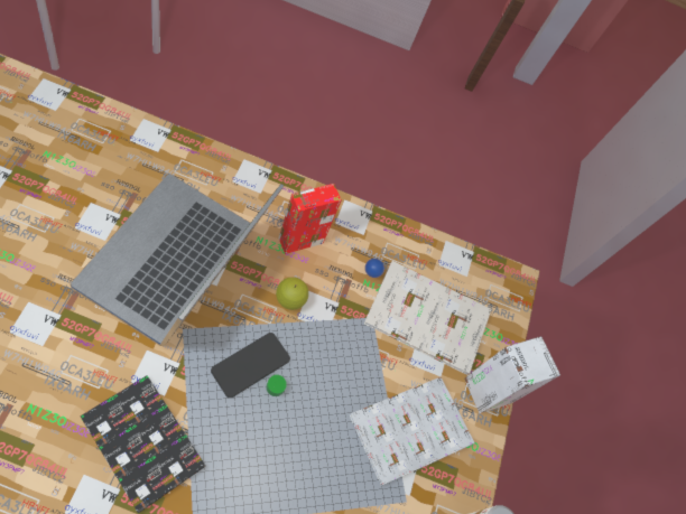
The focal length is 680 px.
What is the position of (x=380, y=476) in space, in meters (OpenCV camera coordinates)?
(0.066, 0.390, 1.207)

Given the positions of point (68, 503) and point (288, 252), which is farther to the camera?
point (288, 252)

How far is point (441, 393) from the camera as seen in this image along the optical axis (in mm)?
1303

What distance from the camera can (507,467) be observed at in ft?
7.016

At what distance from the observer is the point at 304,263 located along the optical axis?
4.519 feet

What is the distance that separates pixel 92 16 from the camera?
2.577 metres

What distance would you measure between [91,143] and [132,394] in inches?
21.79

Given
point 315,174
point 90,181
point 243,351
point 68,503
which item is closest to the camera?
point 68,503

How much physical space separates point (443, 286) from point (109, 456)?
0.723m

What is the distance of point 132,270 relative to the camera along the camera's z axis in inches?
50.17

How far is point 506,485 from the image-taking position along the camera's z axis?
6.928 ft

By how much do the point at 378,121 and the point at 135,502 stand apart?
1879mm

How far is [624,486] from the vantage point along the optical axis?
219.9 centimetres

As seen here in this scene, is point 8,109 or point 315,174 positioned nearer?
point 8,109

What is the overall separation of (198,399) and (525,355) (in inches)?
22.77

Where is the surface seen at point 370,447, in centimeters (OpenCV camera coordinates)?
(4.9, 34.4, 122.6)

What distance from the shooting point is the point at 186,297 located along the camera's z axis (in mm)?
1274
